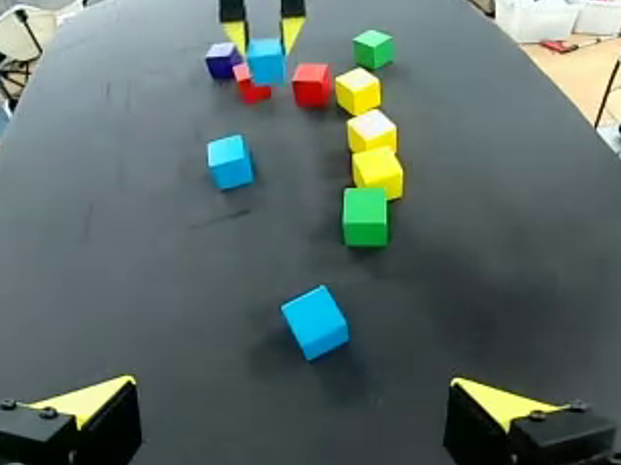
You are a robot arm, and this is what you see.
In a coordinate system for this image where y increases upward, would the blue cube at <314, 316> get a higher y value than the yellow cube at <377, 168>?
a: yes
b: no
b
If you slide a sheet of paper down over the printed photo from its top edge, which of the yellow cube at <377, 168> or the blue cube at <314, 316> gets hidden first?
a: the yellow cube
b: the blue cube
a
